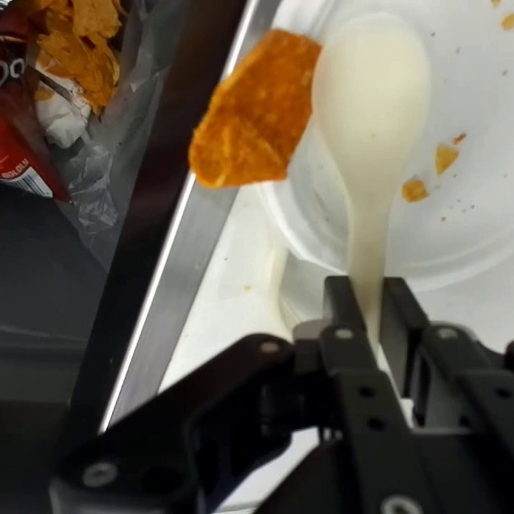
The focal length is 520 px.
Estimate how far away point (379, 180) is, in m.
0.168
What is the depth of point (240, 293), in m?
0.206
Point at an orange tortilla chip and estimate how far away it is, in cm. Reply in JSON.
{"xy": [259, 111], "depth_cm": 16.5}
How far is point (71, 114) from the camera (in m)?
0.455
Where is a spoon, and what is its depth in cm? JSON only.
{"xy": [370, 83], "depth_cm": 16.4}
